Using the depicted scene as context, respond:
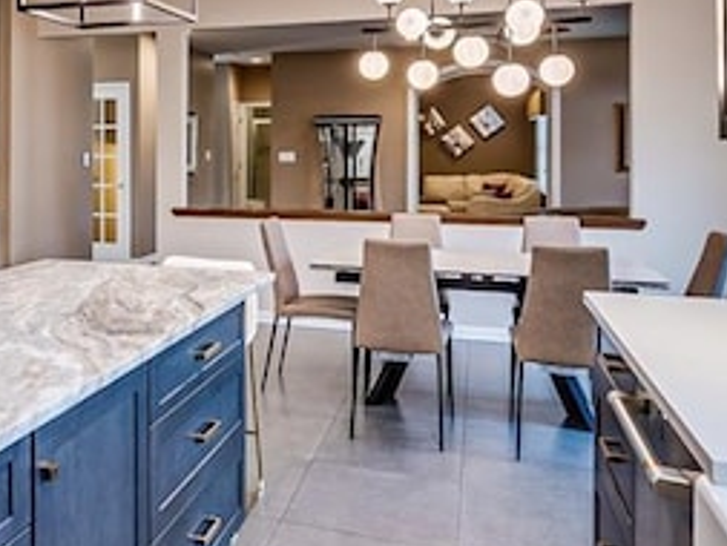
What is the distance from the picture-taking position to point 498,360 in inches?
230

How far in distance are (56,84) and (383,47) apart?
3.61 metres

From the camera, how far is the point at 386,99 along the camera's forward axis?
31.6 feet

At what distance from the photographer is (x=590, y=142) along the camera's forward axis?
1063cm

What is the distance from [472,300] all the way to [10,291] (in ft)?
14.2

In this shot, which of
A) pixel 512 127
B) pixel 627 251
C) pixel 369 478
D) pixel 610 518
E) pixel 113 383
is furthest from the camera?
pixel 512 127

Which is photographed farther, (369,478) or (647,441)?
(369,478)

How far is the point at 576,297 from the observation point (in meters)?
4.03

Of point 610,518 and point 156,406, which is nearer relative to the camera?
point 156,406

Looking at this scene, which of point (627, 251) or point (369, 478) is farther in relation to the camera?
point (627, 251)

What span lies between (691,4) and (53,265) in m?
4.72

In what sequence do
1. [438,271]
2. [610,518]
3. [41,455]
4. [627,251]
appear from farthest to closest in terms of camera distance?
[627,251], [438,271], [610,518], [41,455]

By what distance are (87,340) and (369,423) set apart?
2605mm

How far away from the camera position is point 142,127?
866cm

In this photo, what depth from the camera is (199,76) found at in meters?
9.80

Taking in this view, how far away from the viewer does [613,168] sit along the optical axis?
34.8 ft

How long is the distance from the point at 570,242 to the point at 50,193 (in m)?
4.62

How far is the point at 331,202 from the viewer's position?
988 cm

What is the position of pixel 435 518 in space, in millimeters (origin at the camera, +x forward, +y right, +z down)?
(3374, 215, 874)

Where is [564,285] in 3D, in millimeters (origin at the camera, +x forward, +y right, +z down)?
(4017, 830, 22)

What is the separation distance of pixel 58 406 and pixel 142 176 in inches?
305

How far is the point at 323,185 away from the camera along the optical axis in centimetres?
995

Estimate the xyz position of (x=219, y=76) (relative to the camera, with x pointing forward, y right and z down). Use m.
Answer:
(10.61, -1.89, -2.62)
